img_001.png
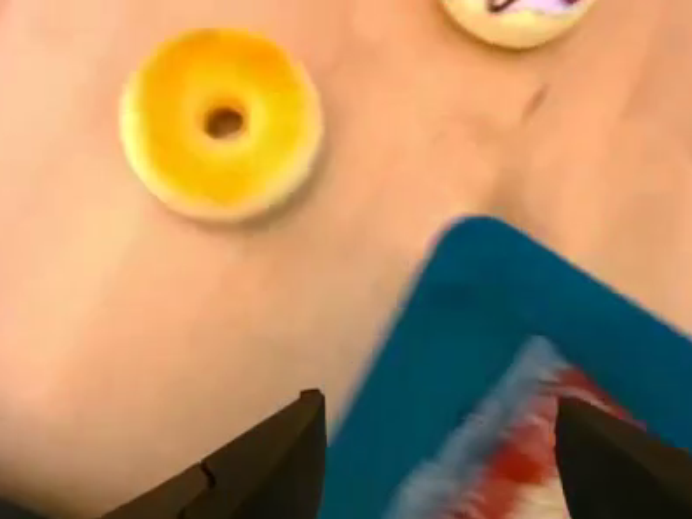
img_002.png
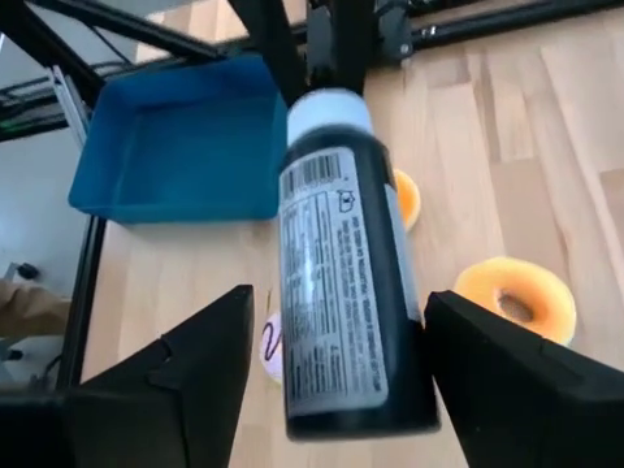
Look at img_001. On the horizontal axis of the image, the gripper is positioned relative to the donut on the right.
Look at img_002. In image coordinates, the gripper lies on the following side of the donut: left.
